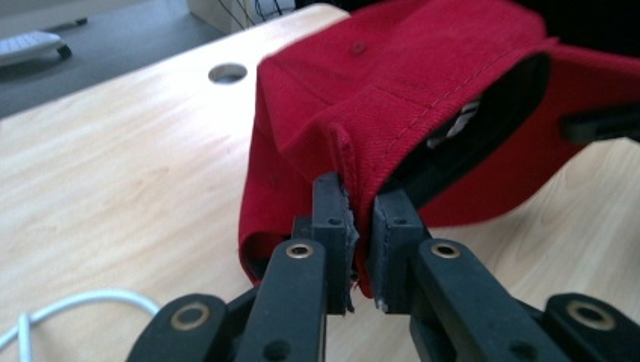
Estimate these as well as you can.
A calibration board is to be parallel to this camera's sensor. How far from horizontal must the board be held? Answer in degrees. 40
